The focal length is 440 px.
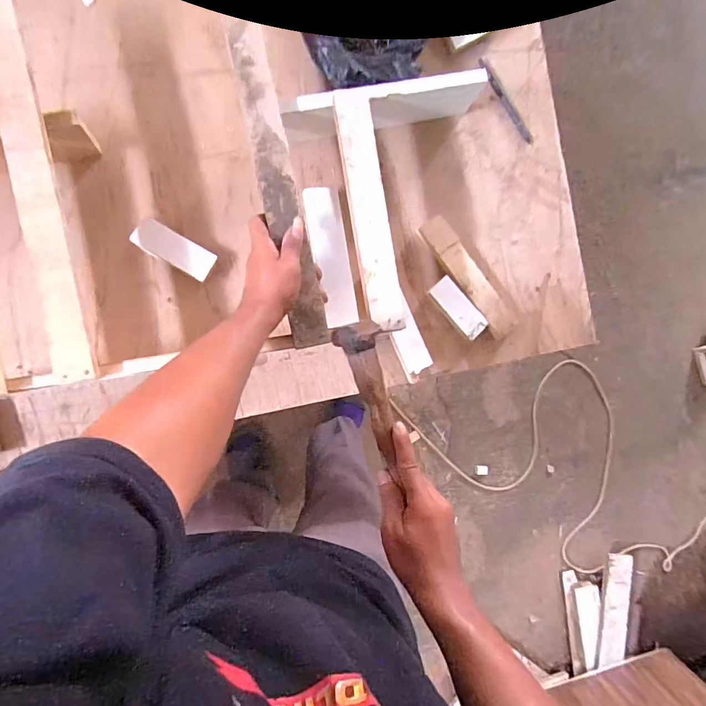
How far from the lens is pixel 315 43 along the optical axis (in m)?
0.579

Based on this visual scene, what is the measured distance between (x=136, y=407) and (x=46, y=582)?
12.5cm

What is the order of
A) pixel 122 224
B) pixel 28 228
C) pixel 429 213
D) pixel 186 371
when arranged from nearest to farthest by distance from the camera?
pixel 186 371 < pixel 28 228 < pixel 122 224 < pixel 429 213

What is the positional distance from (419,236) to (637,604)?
151.5cm

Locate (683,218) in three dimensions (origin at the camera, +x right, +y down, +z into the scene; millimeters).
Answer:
(1147, -466, 1525)

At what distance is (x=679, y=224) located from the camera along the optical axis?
1.525m

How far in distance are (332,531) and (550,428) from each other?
1.011 metres

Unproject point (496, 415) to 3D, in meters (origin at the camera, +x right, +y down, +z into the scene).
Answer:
(0.478, 0.207, 1.460)

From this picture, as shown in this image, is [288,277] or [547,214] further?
[547,214]

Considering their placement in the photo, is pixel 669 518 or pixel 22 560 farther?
pixel 669 518

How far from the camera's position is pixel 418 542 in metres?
0.442

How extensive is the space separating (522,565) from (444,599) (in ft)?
3.961

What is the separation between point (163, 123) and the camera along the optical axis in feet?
1.952

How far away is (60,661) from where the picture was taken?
204mm

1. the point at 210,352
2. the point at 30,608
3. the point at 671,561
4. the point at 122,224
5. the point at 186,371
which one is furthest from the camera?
the point at 671,561

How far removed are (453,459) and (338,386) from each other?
958mm

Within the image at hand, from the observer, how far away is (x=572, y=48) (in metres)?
1.670

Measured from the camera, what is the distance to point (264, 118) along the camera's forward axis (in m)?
0.522

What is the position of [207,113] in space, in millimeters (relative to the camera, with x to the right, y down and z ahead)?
(-201, -330, 606)

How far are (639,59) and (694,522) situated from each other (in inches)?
63.95

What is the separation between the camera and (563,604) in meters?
1.419

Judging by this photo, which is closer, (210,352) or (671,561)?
(210,352)

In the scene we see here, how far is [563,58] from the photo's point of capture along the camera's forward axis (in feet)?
5.574
